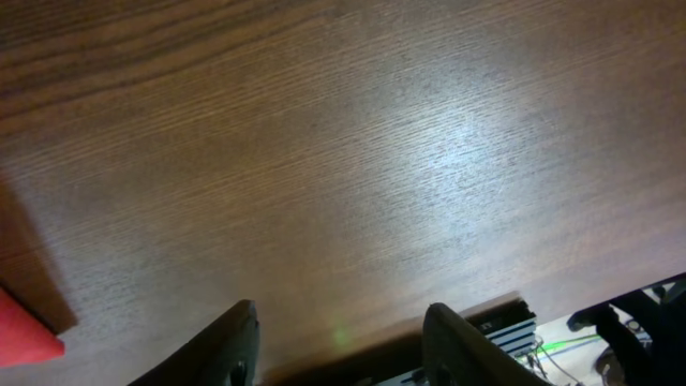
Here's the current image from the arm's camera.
My camera shows the shirt seen at x=21, y=332; should I move up or down in this frame to point straight at it? down
How far must I push the gripper forward so the fingertips line up with the shirt seen at x=21, y=332 in centimetres? 10.2
Quick one: is the shirt seen at x=21, y=332 leftward of the tool tip? Return a boolean. True
